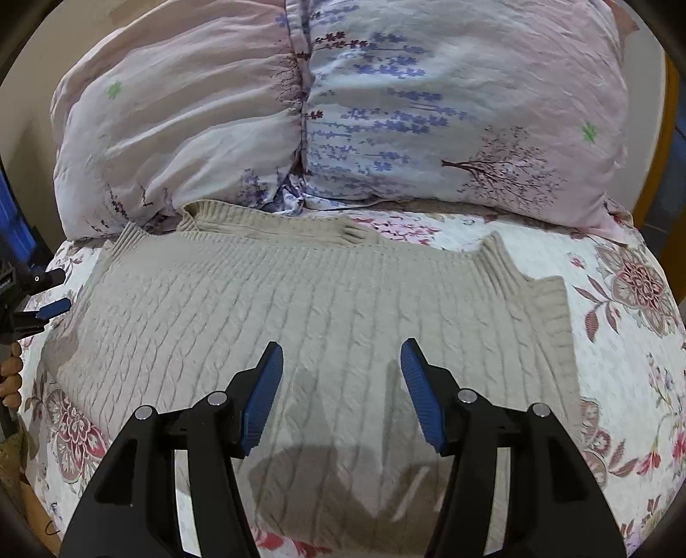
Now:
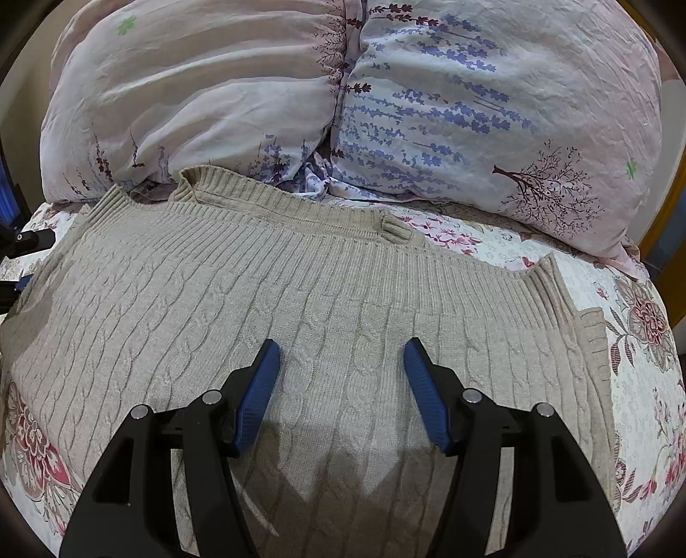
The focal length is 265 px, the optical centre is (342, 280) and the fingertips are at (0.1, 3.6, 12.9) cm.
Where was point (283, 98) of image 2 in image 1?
[253, 136]
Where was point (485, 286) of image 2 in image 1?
[431, 269]
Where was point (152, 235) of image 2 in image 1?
[166, 259]
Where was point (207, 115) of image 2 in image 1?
[196, 159]
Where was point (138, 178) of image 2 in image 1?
[149, 214]
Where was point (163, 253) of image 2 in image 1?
[176, 272]
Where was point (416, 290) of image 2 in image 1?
[368, 280]
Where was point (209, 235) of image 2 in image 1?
[209, 255]
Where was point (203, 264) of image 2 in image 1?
[206, 278]
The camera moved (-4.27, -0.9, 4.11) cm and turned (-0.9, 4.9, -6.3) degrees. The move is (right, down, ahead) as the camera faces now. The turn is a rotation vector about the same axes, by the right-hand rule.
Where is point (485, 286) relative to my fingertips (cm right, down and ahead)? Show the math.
Match in image 1: (431, 269)
Lens distortion: too large to triangulate
Estimated depth ≈ 15.2 cm
Right of the camera ≈ 9.1 cm
Down from the camera ≈ 0.4 cm
Offset = (right, down, depth) - fingertips = (9.1, 0.4, 15.2) - (0.1, 3.6, 12.9) = (9.0, -3.2, 2.3) cm
If I closed now, would that point be between the fingertips? no
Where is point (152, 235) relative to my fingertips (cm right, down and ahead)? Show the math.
Match in image 1: (166, 259)
Lens distortion: too large to triangulate
Estimated depth ≈ 15.7 cm
Right of the camera ≈ -14.0 cm
Down from the camera ≈ -3.3 cm
Offset = (right, down, depth) - fingertips = (-14.0, -3.3, 15.7) - (0.1, 3.6, 12.9) = (-14.1, -6.9, 2.8) cm
If I closed now, would that point be between the fingertips? no
